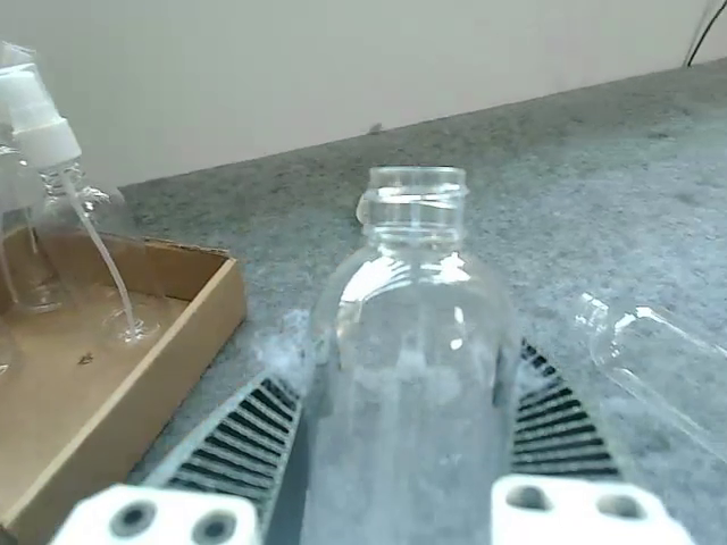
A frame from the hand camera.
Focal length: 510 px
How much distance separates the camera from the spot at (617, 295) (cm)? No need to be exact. 30 centimetres.
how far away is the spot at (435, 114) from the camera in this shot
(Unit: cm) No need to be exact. It's about 51 centimetres away.
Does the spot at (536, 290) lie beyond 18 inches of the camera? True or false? false
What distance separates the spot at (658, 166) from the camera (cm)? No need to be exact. I'd say 42 centimetres.
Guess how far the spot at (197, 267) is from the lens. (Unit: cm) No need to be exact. Looks like 29 centimetres.
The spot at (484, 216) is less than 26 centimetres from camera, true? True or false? false
